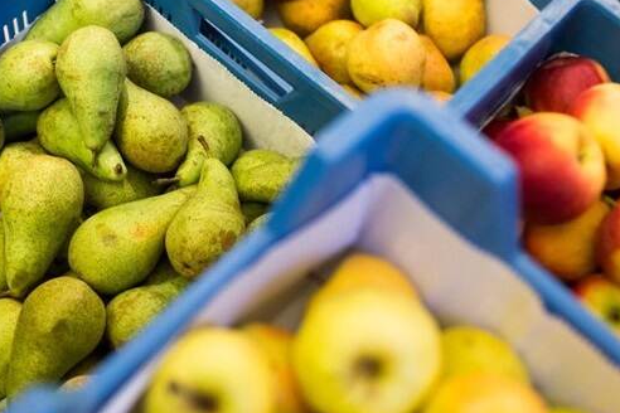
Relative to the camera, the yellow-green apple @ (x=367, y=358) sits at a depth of 58.5 cm.
